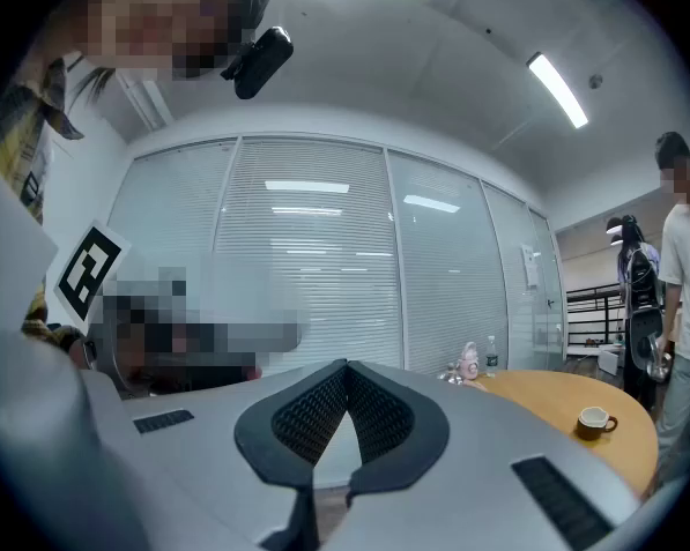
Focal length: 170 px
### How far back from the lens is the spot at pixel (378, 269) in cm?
99.2 cm

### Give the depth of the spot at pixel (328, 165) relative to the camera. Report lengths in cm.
104.8 cm

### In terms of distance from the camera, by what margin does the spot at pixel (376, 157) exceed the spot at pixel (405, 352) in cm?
20.4 cm

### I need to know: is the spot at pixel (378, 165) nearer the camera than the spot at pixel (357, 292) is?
nope

